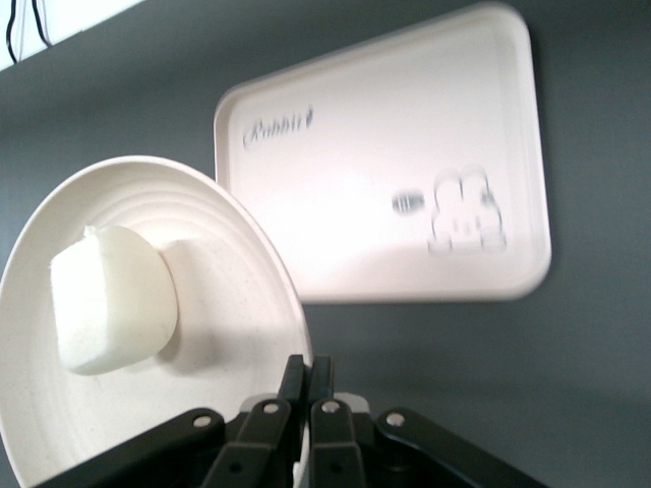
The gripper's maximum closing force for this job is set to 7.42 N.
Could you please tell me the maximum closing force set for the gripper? The maximum closing force is set to 7.42 N.
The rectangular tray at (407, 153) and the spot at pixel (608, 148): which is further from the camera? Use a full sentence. Of the rectangular tray at (407, 153) and the spot at pixel (608, 148), the one with the larger depth is the rectangular tray at (407, 153).
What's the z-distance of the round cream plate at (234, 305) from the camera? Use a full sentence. The depth of the round cream plate at (234, 305) is 7.0 inches.
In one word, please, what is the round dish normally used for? Serving
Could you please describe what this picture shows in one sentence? A black gripper reaches in over a dark grey surface, at the edge of a round off-white plate holding a white, bun-like item, beside a pale rectangular tray with a rabbit drawing on it.
